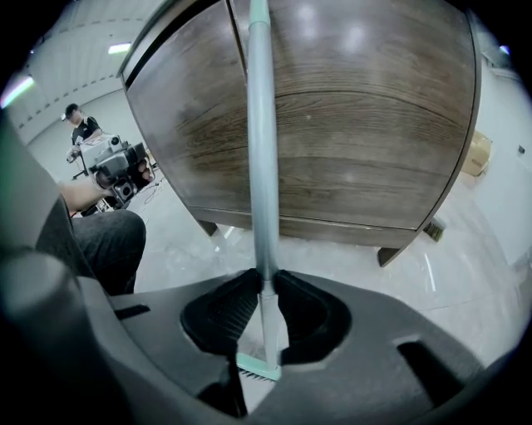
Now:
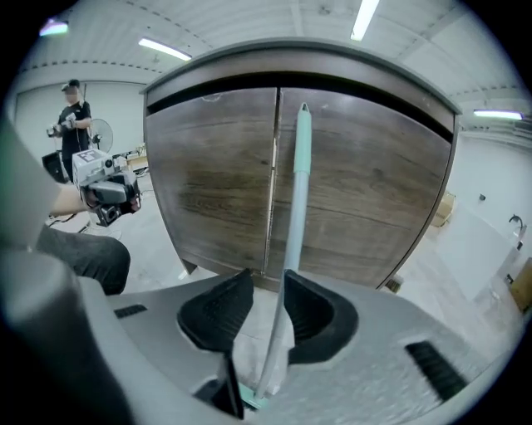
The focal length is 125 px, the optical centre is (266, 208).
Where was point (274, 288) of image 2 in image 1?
[295, 232]
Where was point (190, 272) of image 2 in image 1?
[211, 234]
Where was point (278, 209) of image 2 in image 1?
hidden
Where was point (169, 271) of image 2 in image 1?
[191, 239]
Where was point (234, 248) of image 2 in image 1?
[237, 186]
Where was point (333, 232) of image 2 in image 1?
[352, 124]
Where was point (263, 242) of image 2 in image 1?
hidden
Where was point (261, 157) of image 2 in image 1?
[229, 58]
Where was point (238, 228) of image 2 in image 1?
[233, 156]
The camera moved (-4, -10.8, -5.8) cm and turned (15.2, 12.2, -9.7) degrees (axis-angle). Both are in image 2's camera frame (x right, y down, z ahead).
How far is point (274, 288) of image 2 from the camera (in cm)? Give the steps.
In image 1: (295, 232)
Lens distortion: too large to triangulate
Depth ≈ 38.9 cm
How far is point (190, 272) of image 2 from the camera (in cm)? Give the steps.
In image 1: (211, 234)
Lens distortion: too large to triangulate
Depth ≈ 54.5 cm
